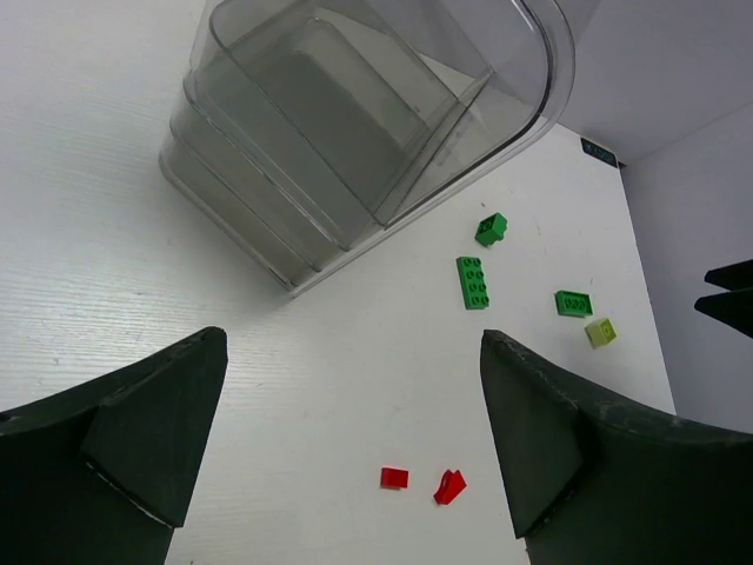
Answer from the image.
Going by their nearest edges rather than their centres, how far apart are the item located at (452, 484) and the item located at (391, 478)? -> roughly 39mm
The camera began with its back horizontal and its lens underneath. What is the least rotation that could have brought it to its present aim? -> roughly 37 deg
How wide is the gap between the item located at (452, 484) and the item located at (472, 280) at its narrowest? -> roughly 183mm
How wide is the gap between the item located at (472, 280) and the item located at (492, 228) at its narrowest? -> roughly 33mm
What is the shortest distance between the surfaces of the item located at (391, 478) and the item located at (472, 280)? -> roughly 203mm
